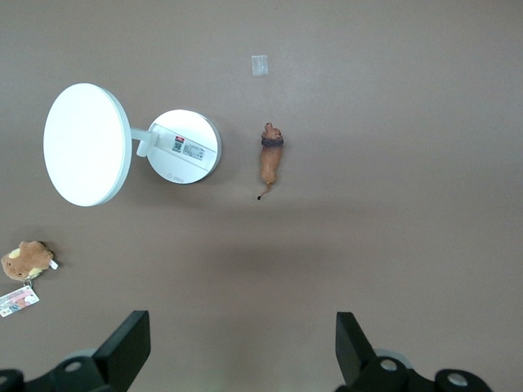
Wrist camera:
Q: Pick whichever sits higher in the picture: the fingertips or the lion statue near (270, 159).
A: the lion statue near (270, 159)
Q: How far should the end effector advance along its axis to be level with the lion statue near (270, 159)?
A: 33.4 cm
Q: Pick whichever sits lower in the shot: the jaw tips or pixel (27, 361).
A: pixel (27, 361)
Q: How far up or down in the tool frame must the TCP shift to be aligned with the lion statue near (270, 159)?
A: up 9.5 cm
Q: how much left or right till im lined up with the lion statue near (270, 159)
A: right 2.0 cm
